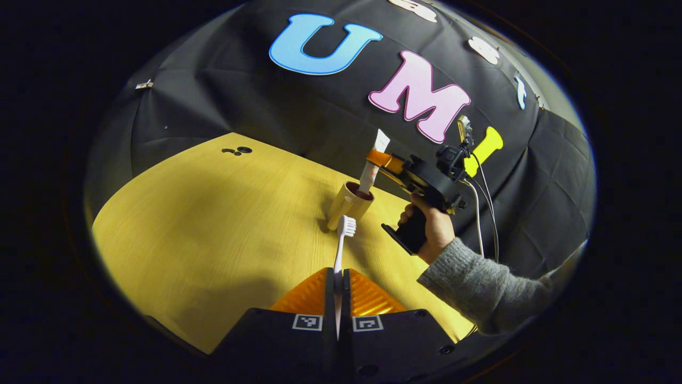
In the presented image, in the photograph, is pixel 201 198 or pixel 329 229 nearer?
pixel 201 198

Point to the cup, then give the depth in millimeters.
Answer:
(349,202), 306 millimeters

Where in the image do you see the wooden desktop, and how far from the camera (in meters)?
[213, 224], 0.219 meters

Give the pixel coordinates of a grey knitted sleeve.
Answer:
(485,291)

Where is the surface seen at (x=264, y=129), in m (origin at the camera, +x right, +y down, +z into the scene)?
(-0.282, -0.273, 0.536)

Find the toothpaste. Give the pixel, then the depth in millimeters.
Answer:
[368,178], 357 millimeters

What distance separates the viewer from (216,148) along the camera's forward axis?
40.7 cm

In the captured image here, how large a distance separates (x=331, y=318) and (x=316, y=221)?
0.301 metres

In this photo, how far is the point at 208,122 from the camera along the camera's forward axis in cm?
43.5

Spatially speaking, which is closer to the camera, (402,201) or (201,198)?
(201,198)

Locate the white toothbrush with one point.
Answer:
(341, 245)

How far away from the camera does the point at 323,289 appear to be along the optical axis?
0.321 feet

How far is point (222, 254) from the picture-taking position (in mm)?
187

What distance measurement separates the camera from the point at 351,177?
27.22 inches

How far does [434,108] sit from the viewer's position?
473 millimetres

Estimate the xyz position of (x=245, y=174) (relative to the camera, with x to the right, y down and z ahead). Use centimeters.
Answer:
(-24.0, -6.0, 38.1)

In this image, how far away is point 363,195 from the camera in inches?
14.54

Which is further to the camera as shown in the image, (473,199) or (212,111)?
(473,199)

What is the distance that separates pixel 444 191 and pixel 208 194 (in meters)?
0.408

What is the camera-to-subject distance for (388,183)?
726mm

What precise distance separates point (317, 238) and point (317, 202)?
135 mm

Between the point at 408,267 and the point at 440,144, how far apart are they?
1.772ft
